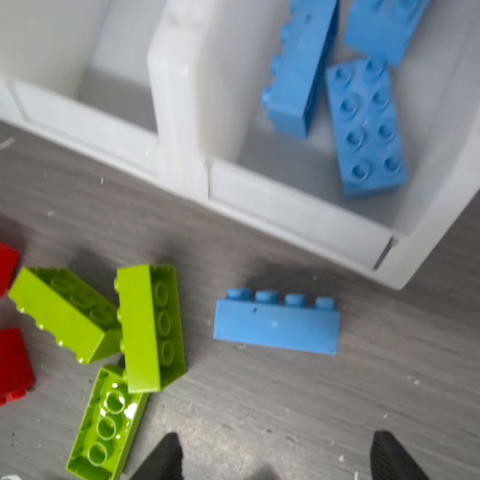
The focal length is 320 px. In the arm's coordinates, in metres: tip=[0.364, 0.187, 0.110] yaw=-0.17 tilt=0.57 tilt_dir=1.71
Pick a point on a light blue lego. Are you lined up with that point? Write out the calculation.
Light blue lego: at (390, 3)
Going straight down, the gripper lands at: (308, 367)
Offset right in the image: about 0.044 m
Offset up in the image: about 0.165 m
Image right, in the arm's axes = (cos(yaw), sin(yaw)) = (cos(-0.17), sin(-0.17)) = (0.986, -0.169)
Image up, in the arm's axes = (-sin(yaw), cos(yaw)) = (0.169, 0.986)
Move = offset right * image right + offset up * image up = 0.044 * (0.986, -0.169) + 0.165 * (0.169, 0.986) = (0.071, 0.155) m
New position = tip + move = (0.364, 0.187) + (0.071, 0.155) = (0.435, 0.342) m
Length of the move = sqrt(0.071^2 + 0.155^2) = 0.170 m
Lined up (within 0.02 m)? 0.170 >= 0.02, so no
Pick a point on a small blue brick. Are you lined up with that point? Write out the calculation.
Small blue brick: at (362, 103)
Going straight down, the gripper lands at: (308, 367)
Offset right in the image: about 0.031 m
Offset up in the image: about 0.130 m
Image right, in the arm's axes = (cos(yaw), sin(yaw)) = (cos(-0.17), sin(-0.17)) = (0.986, -0.169)
Image up, in the arm's axes = (-sin(yaw), cos(yaw)) = (0.169, 0.986)
Move = offset right * image right + offset up * image up = 0.031 * (0.986, -0.169) + 0.130 * (0.169, 0.986) = (0.053, 0.123) m
New position = tip + move = (0.364, 0.187) + (0.053, 0.123) = (0.417, 0.310) m
Length of the move = sqrt(0.053^2 + 0.123^2) = 0.134 m
Lined up (within 0.02 m)? 0.134 >= 0.02, so no
